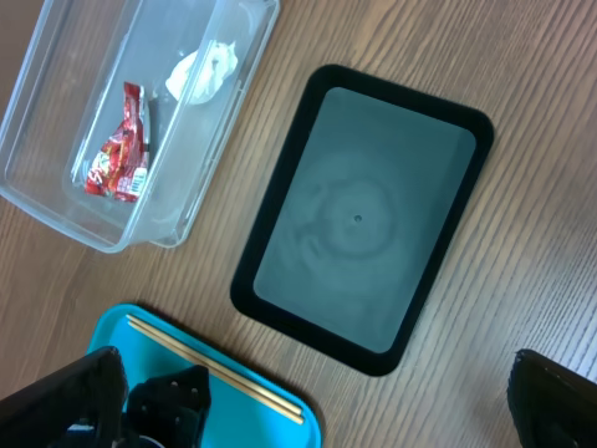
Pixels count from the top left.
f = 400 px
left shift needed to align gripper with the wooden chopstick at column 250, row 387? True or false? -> True.
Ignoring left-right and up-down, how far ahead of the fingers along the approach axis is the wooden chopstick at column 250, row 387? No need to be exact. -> About 26cm.
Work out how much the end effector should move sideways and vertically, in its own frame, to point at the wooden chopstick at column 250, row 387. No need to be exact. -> 7cm to the left / 29cm down.
